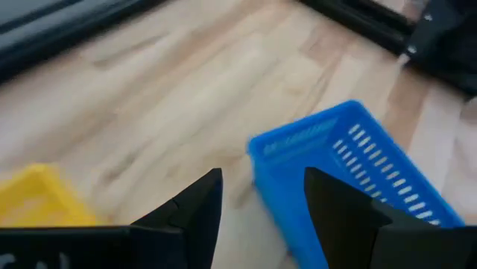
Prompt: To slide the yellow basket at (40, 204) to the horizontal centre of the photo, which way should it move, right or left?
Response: right

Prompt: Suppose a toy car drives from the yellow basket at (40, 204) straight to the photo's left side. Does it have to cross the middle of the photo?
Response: no

